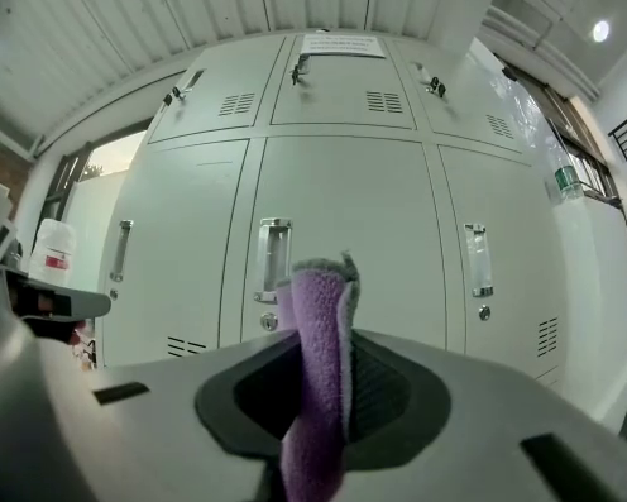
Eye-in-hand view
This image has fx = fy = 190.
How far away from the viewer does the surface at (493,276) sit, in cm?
21.4 centimetres
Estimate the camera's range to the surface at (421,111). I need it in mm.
276 millimetres
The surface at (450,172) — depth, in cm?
24.9 centimetres
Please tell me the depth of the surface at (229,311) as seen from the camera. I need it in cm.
23.0 centimetres
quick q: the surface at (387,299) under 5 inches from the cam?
no
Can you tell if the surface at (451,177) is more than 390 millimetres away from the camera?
no
